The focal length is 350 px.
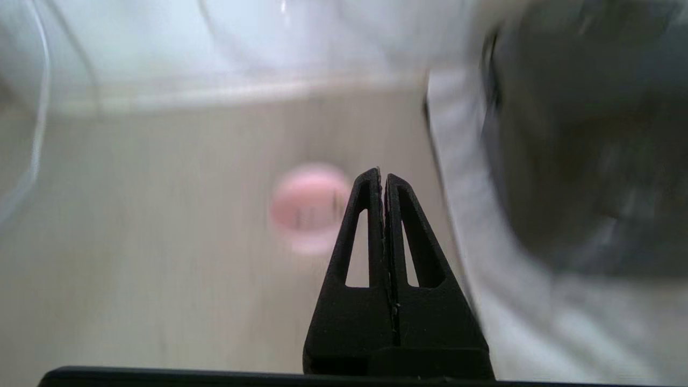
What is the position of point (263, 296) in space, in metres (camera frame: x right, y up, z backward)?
(-0.099, -0.119, -0.435)

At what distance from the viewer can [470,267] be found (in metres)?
0.434

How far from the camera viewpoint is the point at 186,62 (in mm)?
617

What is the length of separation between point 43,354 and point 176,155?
0.328 m

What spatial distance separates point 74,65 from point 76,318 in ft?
1.449

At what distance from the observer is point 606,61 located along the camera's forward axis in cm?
36.0

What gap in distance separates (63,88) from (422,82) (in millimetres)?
663

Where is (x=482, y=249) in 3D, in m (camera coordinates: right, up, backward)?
(0.177, -0.063, -0.447)

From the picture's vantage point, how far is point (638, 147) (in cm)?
30.6

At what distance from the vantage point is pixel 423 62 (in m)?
0.644

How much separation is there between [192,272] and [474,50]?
58.5cm

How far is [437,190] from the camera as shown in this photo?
0.520 metres

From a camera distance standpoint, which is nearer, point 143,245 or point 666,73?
point 666,73

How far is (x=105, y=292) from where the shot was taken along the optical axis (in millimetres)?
455

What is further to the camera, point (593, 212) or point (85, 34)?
point (85, 34)

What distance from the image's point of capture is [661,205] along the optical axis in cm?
28.3

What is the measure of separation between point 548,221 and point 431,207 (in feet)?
0.609

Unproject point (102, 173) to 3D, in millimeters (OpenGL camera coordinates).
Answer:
(-407, 45, -591)

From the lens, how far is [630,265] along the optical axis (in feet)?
1.102

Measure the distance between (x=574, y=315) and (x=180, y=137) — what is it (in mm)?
649

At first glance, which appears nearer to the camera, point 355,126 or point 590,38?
point 590,38
